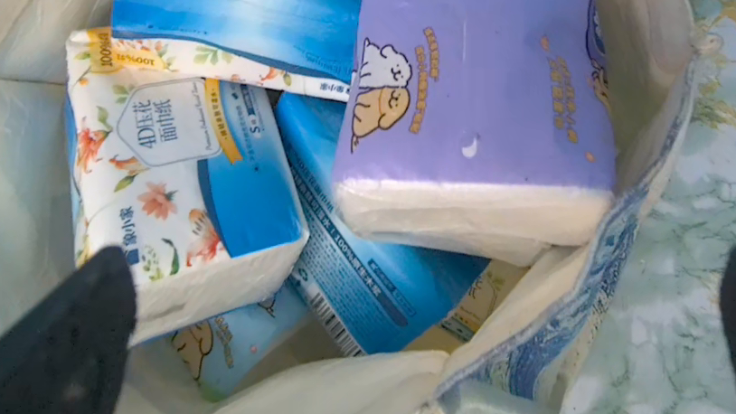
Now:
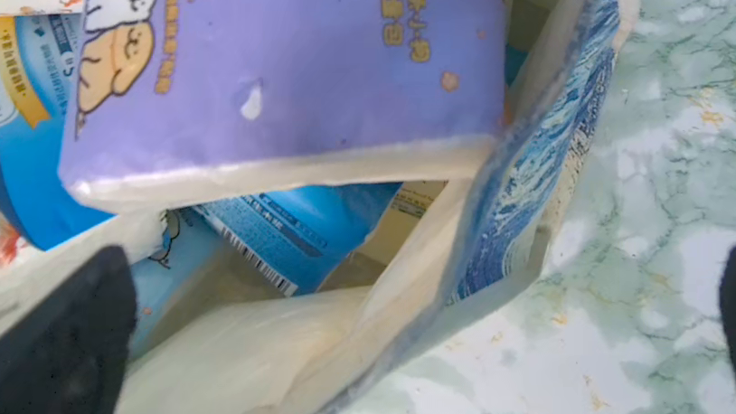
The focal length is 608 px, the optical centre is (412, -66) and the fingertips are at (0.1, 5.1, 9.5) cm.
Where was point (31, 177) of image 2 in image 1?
[230, 199]
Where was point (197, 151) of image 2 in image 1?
[432, 171]
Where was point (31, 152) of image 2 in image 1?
[231, 180]
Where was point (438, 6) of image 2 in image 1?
[581, 113]
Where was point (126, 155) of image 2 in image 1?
[387, 166]
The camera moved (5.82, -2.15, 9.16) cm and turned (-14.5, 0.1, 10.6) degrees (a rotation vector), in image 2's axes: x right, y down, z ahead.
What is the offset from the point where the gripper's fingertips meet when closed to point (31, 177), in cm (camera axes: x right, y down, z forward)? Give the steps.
Same point in image 1: (230, 199)
Lens distortion: small
With the camera's turn undone = (230, 199) rotated by (14.5, -0.1, -10.6) degrees = (277, 58)
Shift in x = 277 − 31 = 246 px
Pixels from centre = 277 − 412 = -135 px
Depth = (focal length × move right − pixels from centre × move ahead) ÷ shift = (608 × 5.82 − (-135) × 9.16) ÷ 246 = (3538.56 − (-1236.6)) ÷ 246 = 4775.16 ÷ 246 = 19.4 cm
Right of the camera ≈ -12.3 cm
Down from the camera ≈ 7.3 cm
From the fingertips = (right, down, depth) − fingertips = (-12.3, 7.3, 19.4) − (0.1, 5.1, 9.5) = (-12.4, 2.2, 9.9) cm
Between the fingers? no
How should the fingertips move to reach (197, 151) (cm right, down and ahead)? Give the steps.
Same point in image 1: (432, 171)
Lens distortion: small
With the camera's turn undone = (432, 171) rotated by (14.5, -0.1, -10.6) degrees = (457, 0)
Shift in x = 457 − 197 = 260 px
Pixels from centre = 457 − 412 = 45 px
Depth = (focal length × move right − pixels from centre × move ahead) ÷ shift = (608 × 5.82 − 45 × 9.16) ÷ 260 = (3538.56 − 412.2) ÷ 260 = 3126.36 ÷ 260 = 12.0 cm
Right of the camera ≈ -4.3 cm
Down from the camera ≈ 4.0 cm
From the fingertips = (right, down, depth) − fingertips = (-4.3, 4.0, 12.0) − (0.1, 5.1, 9.5) = (-4.4, -1.1, 2.5) cm
Between the fingers? no
